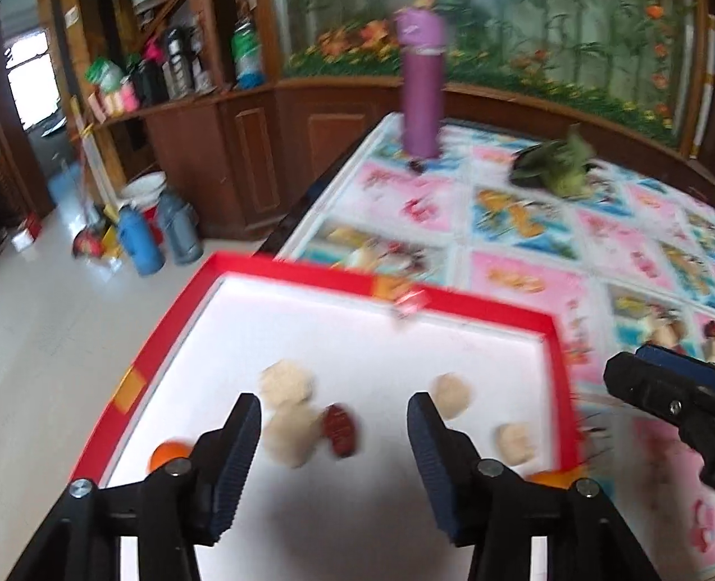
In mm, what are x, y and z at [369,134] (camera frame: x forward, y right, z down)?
(522, 23, -253)

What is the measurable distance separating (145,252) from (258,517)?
1.572m

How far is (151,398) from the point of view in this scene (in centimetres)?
18.4

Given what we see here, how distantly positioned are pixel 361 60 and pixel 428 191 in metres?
1.031

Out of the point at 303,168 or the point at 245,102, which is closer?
the point at 245,102

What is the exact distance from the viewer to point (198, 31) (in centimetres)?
114.4

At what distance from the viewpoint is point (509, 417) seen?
18.9cm

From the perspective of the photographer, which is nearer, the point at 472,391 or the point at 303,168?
the point at 472,391

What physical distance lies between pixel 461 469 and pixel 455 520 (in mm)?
15

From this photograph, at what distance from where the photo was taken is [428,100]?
0.422 metres

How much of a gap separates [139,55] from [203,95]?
0.670 meters

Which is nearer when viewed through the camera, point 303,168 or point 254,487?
point 254,487

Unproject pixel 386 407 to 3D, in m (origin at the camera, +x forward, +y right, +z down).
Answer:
(0.193, 0.018, 0.068)

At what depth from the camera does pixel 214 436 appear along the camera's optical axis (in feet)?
0.280

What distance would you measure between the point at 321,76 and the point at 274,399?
134.4 cm

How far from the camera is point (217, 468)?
7.2cm

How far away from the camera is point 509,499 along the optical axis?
62 mm

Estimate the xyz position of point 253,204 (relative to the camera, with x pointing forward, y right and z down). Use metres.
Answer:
(1.499, -0.469, -0.398)

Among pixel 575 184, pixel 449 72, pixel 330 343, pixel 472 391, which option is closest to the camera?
pixel 472 391

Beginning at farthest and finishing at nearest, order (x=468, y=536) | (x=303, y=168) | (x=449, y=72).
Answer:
1. (x=303, y=168)
2. (x=449, y=72)
3. (x=468, y=536)

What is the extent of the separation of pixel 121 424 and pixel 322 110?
133.1 cm

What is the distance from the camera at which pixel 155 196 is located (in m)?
1.383

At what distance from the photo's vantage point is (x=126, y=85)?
1.092 metres
